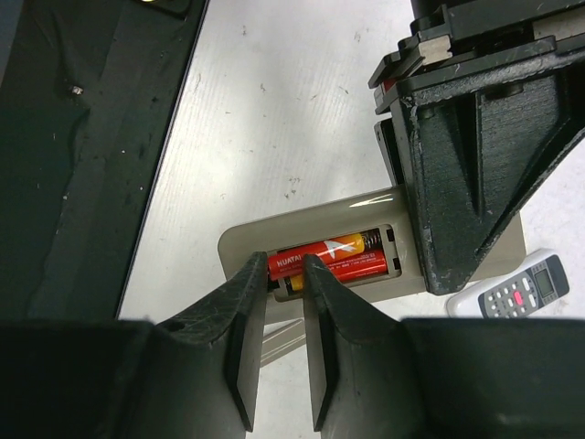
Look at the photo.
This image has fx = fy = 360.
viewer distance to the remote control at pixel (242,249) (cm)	15.8
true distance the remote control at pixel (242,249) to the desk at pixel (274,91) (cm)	21.4
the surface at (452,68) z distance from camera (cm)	11.3
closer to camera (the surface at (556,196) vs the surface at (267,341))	surface at (267,341)
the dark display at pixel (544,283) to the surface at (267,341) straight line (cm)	28.8
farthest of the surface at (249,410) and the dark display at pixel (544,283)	dark display at pixel (544,283)
